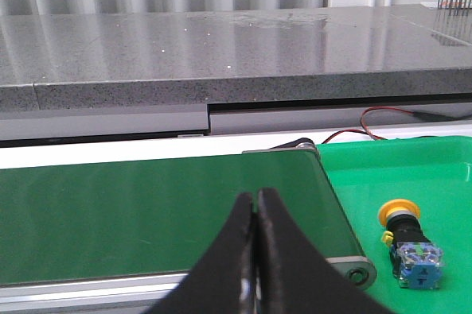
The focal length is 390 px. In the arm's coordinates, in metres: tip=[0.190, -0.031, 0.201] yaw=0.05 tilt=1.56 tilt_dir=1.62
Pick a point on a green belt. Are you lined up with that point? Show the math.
Green belt: pixel (159, 210)
Going straight down, the gripper lands: below the picture
Offset right in the picture ≈ -0.084 m
Offset up in the picture ≈ 0.176 m
Picture right, in the arm's axes = (cos(yaw), sin(yaw)) = (cos(0.05), sin(0.05)) = (0.999, 0.050)
Picture up, in the arm's axes = (-sin(yaw), cos(yaw)) = (-0.050, 0.999)
Move = offset right × picture right + offset up × picture up = -0.084 × (0.999, 0.050) + 0.176 × (-0.050, 0.999) = (-0.093, 0.172) m
Goal = tip + move = (0.190, -0.031) + (-0.093, 0.172) = (0.097, 0.141) m
Length of the move = √((-0.093)² + 0.172²) = 0.196 m
Lined up (within 0.02 m)? 0.196 ≥ 0.02, so no
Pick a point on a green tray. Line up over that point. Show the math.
Green tray: pixel (446, 171)
Going straight down, the gripper lands: below the picture
Offset right in the picture ≈ 0.232 m
Offset up in the picture ≈ 0.340 m
Picture right, in the arm's axes = (cos(yaw), sin(yaw)) = (cos(0.05), sin(0.05)) = (0.999, 0.050)
Picture up, in the arm's axes = (-sin(yaw), cos(yaw)) = (-0.050, 0.999)
Move = offset right × picture right + offset up × picture up = 0.232 × (0.999, 0.050) + 0.340 × (-0.050, 0.999) = (0.215, 0.351) m
Goal = tip + move = (0.190, -0.031) + (0.215, 0.351) = (0.405, 0.320) m
Length of the move = √(0.215² + 0.351²) = 0.412 m
Lined up to begin with (within 0.02 m)? 0.412 ≥ 0.02, so no
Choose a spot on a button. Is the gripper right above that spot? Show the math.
Button: pixel (410, 244)
Going straight down, the gripper lands: below the picture
Offset right in the picture ≈ 0.127 m
Offset up in the picture ≈ 0.181 m
Picture right, in the arm's axes = (cos(yaw), sin(yaw)) = (cos(0.05), sin(0.05)) = (0.999, 0.050)
Picture up, in the arm's axes = (-sin(yaw), cos(yaw)) = (-0.050, 0.999)
Move = offset right × picture right + offset up × picture up = 0.127 × (0.999, 0.050) + 0.181 × (-0.050, 0.999) = (0.118, 0.187) m
Goal = tip + move = (0.190, -0.031) + (0.118, 0.187) = (0.308, 0.156) m
Length of the move = √(0.118² + 0.187²) = 0.221 m
Lined up (within 0.02 m)? 0.221 ≥ 0.02, so no
